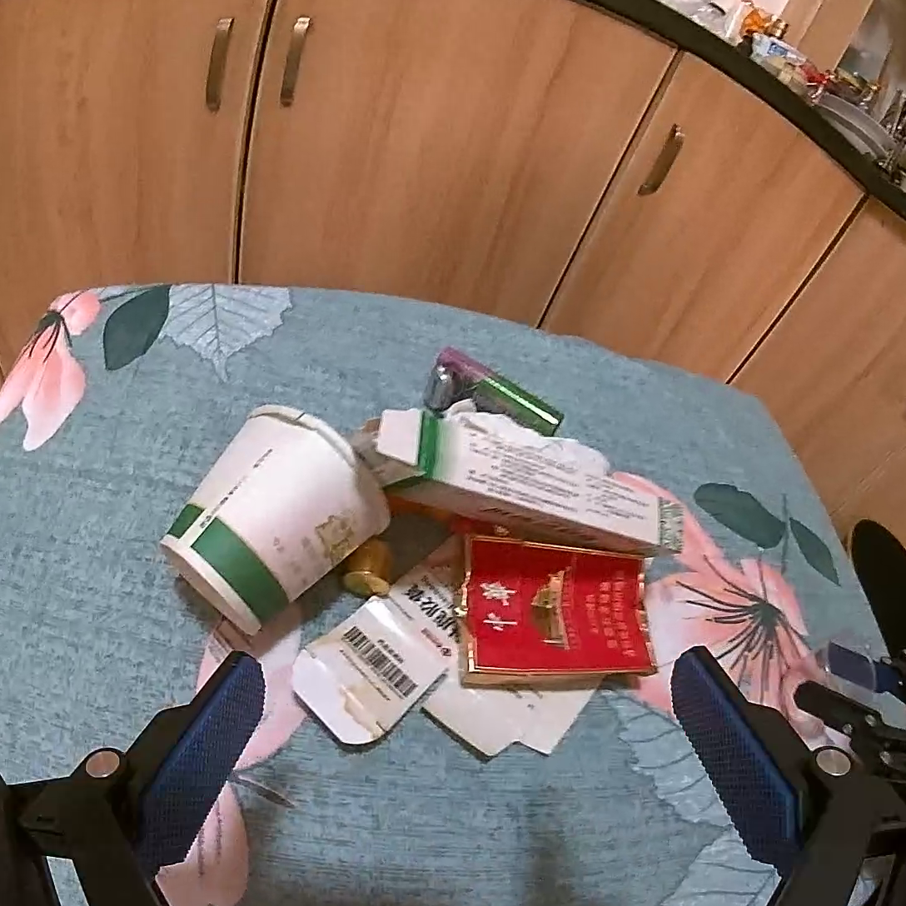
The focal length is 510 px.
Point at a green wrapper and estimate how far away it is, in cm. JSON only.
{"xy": [494, 392], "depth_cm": 28.1}
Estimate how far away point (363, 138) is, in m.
0.43
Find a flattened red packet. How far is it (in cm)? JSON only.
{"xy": [552, 617], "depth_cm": 23.0}
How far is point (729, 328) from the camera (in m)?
0.74
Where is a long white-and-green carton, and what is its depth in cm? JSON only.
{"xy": [527, 484], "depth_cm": 19.6}
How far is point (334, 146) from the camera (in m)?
0.43
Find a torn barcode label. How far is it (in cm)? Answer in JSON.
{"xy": [377, 667], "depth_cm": 20.1}
